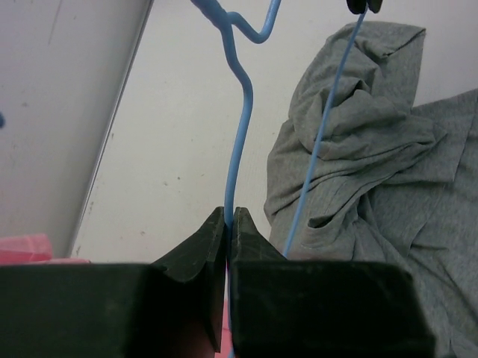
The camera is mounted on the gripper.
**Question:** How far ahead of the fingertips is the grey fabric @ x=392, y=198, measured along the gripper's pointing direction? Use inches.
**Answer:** 4.5 in more.

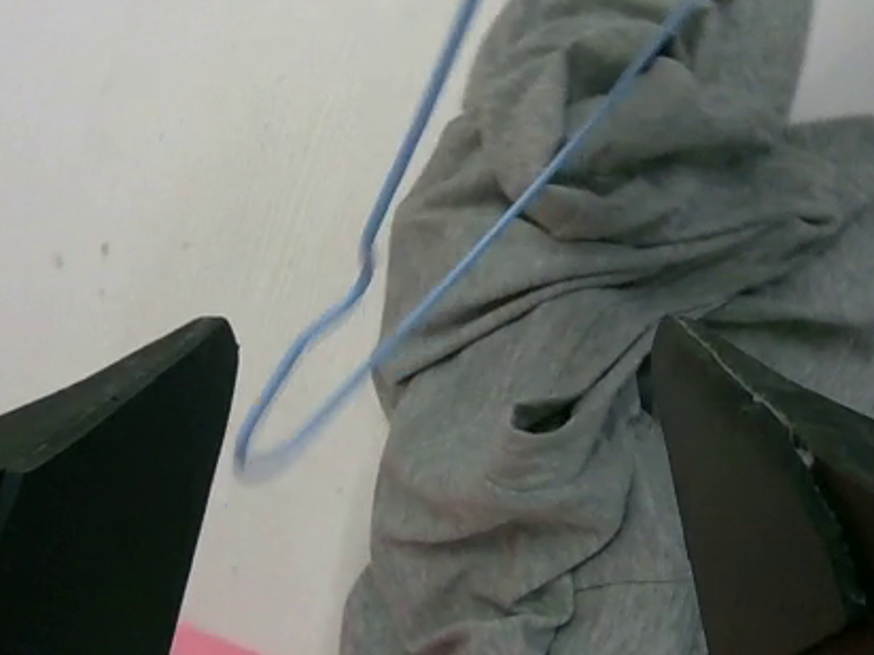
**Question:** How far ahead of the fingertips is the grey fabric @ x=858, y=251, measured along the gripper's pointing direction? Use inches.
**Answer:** 5.5 in more.

